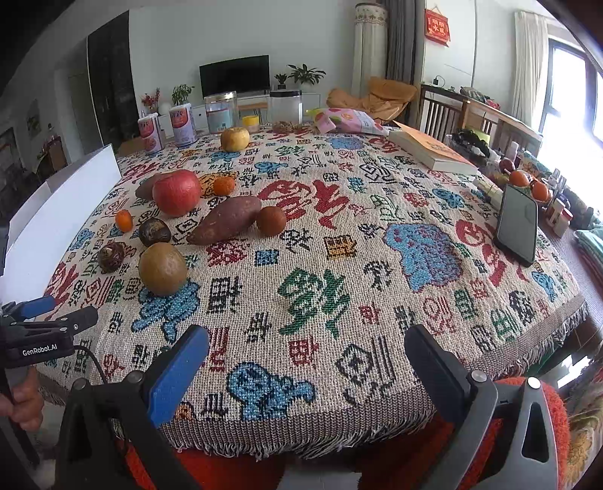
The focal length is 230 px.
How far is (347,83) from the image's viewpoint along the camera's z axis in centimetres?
224.1

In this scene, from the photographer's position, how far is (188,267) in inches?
8.47

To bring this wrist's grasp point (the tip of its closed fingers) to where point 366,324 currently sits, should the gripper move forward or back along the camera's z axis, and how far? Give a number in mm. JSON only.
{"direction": "forward", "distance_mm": 43}

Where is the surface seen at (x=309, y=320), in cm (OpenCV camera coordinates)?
(0.4, 4.7, 17.5)

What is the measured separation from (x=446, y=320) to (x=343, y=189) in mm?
220

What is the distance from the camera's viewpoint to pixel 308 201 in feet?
0.966

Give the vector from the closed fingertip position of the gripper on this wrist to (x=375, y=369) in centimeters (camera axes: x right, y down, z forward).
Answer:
(4.9, 4.2, 1.7)

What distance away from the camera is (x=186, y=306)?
0.599 ft

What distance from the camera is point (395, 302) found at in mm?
185

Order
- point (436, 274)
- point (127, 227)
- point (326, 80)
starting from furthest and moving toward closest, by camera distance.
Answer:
point (326, 80), point (127, 227), point (436, 274)

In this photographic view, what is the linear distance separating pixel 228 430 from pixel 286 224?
0.644 feet

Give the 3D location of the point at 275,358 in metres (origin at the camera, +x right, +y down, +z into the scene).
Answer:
(-0.020, 0.070, 0.153)

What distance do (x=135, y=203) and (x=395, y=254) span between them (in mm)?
412

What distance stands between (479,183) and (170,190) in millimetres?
495

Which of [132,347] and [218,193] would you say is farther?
[218,193]

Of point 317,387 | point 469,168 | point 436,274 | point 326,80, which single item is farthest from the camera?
point 326,80

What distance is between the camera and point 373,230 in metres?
0.249

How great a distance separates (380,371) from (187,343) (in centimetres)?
12.7

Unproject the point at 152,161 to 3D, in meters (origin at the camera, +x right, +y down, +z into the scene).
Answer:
(-0.391, -0.253, 0.465)

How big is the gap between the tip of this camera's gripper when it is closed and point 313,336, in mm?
42

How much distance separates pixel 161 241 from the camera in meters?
0.229

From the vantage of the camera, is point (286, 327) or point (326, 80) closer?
point (286, 327)

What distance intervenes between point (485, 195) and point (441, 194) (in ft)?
0.343

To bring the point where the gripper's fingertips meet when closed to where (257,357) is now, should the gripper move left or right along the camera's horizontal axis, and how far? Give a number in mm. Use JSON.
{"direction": "left", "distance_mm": 35}

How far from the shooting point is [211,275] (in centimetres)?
20.7

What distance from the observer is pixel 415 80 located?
5.369 feet

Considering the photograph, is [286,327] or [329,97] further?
[329,97]
